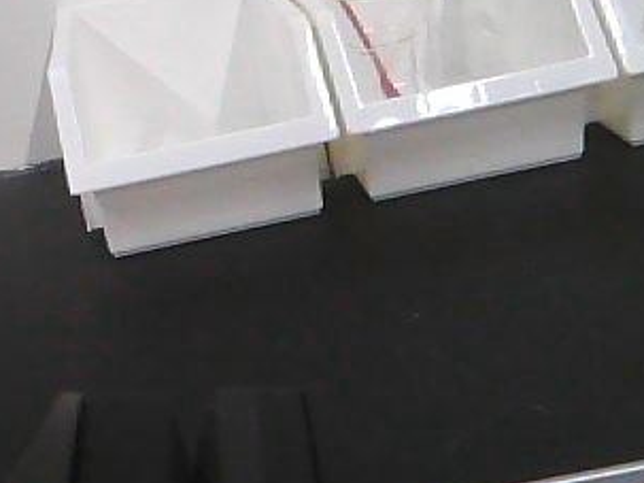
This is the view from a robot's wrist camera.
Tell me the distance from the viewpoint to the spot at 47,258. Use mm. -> 626
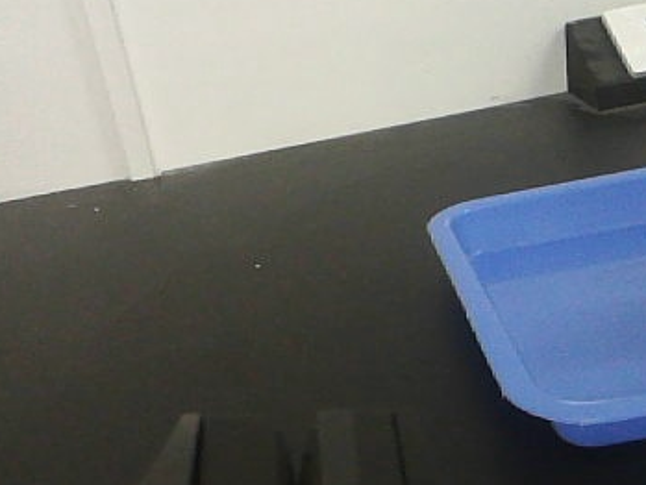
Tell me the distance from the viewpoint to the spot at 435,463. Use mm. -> 406
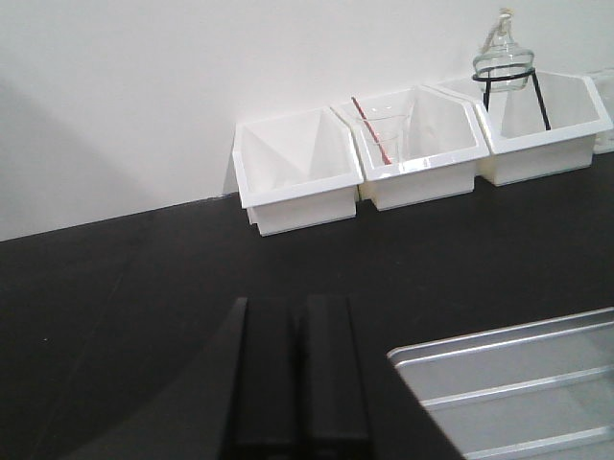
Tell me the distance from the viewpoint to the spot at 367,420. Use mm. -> 71
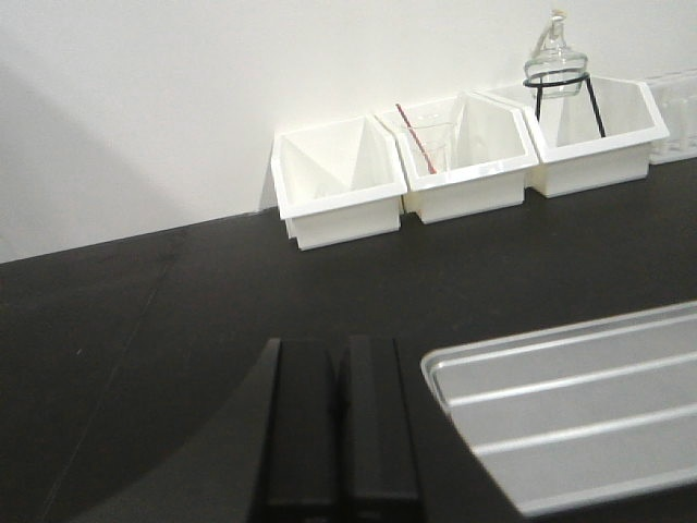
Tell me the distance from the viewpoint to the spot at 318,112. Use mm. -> 809
